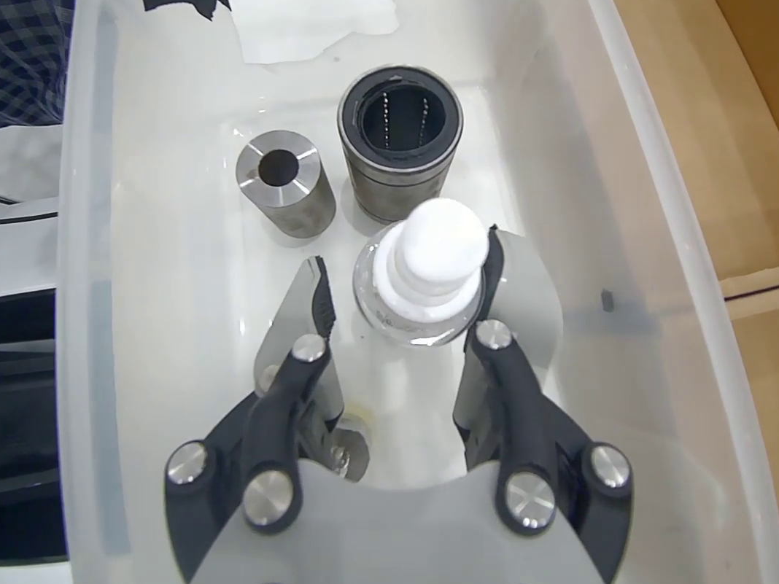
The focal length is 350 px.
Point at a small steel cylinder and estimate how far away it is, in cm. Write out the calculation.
Location: (278, 169)
Opposite edges: (261, 211), (318, 154)
Size in the image = √((318 − 261)² + (211 − 154)²) = 81 px
Actual size ≈ 3.5 cm
Depth = focal length × actual size ÷ size in the image = 350 × 3.5 ÷ 81 = 15.1 cm
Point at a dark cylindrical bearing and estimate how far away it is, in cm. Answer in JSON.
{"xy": [399, 119], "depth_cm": 15.8}
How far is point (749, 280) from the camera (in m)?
0.139
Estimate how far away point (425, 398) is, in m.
0.185
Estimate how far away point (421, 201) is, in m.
0.170
